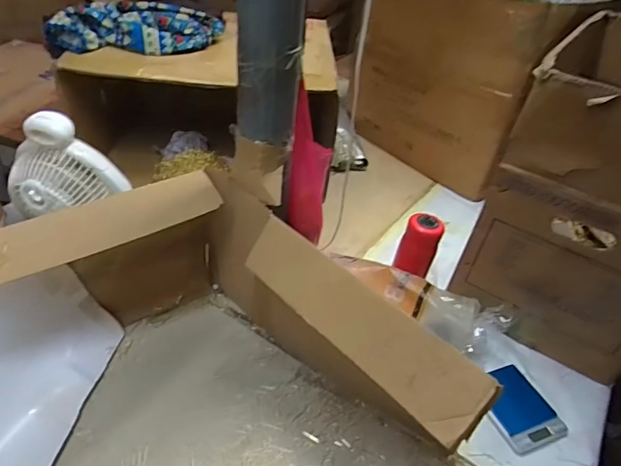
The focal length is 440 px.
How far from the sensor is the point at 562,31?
3.248ft

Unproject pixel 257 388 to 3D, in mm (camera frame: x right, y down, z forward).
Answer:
(-89, 258, 732)

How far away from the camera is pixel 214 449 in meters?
0.645

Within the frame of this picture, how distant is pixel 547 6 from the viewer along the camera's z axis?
97.7cm

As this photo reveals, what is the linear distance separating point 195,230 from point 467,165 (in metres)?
0.784

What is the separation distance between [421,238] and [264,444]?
45.6 centimetres

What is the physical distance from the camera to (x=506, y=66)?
3.573 ft

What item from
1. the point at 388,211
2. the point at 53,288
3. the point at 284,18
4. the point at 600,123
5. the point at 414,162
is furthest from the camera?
the point at 414,162

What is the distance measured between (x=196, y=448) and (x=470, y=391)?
1.318 ft

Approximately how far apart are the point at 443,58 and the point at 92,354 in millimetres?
1082

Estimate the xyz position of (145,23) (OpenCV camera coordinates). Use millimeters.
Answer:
(-389, -490, 1017)

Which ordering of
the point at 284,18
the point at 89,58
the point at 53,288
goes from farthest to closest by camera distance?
the point at 89,58, the point at 53,288, the point at 284,18

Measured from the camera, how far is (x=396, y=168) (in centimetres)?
139.3

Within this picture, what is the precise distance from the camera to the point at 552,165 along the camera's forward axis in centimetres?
72.4

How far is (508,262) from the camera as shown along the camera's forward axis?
2.708ft

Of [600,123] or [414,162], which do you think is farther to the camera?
[414,162]

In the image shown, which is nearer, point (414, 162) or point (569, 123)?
point (569, 123)

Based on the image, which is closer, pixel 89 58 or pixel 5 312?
pixel 5 312

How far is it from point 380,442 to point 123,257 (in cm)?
53.1

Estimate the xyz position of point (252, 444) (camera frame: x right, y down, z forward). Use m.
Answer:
(-0.087, 0.315, 0.656)

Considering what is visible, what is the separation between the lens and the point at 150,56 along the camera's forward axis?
3.328 ft

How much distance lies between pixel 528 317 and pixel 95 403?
774mm

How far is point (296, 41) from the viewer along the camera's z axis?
584 millimetres
